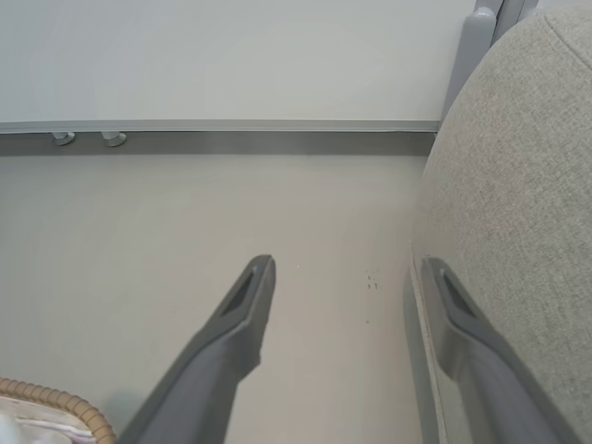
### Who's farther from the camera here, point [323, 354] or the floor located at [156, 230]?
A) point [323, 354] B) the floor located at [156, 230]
B) the floor located at [156, 230]

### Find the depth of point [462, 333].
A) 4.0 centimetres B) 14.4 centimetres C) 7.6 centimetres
C) 7.6 centimetres

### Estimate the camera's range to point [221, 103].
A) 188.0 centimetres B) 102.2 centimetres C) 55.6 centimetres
C) 55.6 centimetres

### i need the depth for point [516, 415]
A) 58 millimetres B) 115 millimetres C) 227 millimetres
A) 58 millimetres

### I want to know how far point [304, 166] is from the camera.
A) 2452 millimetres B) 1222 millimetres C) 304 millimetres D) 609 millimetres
D) 609 millimetres

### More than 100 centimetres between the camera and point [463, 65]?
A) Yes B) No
B) No

